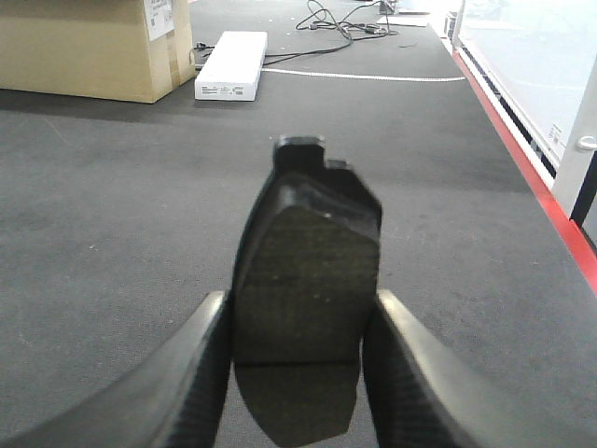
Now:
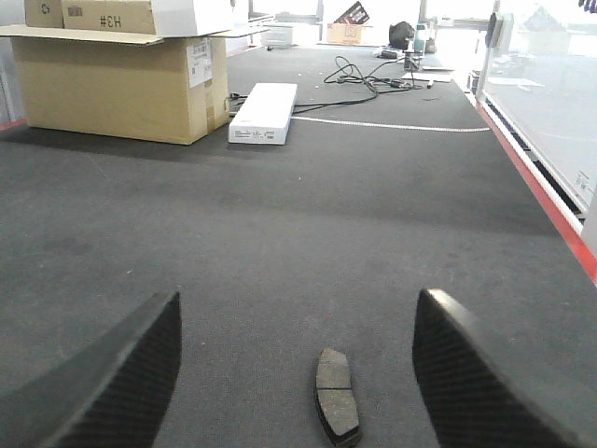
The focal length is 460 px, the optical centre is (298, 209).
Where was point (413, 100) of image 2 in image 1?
[389, 47]
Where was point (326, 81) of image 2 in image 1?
[298, 28]
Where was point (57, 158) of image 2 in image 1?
[11, 122]
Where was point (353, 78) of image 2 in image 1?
[326, 24]
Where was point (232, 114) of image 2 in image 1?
[199, 67]
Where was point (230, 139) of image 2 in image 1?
[197, 96]
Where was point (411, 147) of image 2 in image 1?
[386, 100]
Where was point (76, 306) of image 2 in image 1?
[36, 287]
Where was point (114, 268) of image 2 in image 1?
[75, 243]
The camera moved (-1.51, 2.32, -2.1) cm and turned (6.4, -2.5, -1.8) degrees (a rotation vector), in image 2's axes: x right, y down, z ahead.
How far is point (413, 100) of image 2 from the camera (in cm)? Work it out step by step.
Same point in image 1: (389, 47)
Lens distortion: small
Without the rotation = (389, 47) rotated by (-6.4, 2.5, 1.8) degrees = (411, 105)
Shift in y = 105 - 100 = 5 px, too small to triangulate
Estimated depth ≈ 166.3 cm
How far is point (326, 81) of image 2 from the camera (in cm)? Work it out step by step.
Same point in image 1: (298, 28)
Lens distortion: small
Without the rotation = (298, 28) rotated by (-6.4, 2.5, 1.8) degrees = (322, 85)
Shift in x = 322 - 326 = -4 px, too small to triangulate
Estimated depth ≈ 198.1 cm
